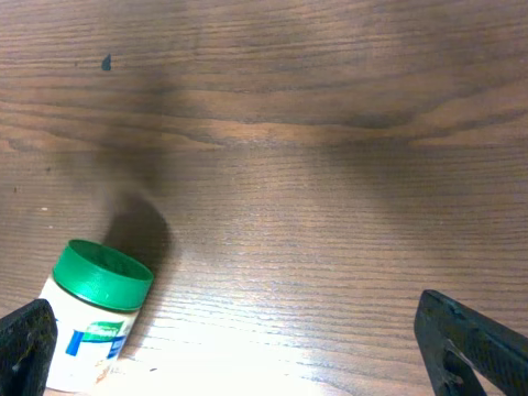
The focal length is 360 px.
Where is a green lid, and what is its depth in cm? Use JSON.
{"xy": [98, 273], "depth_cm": 22.6}
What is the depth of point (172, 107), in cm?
30.5
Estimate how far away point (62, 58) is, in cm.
33.8
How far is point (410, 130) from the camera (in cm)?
26.1
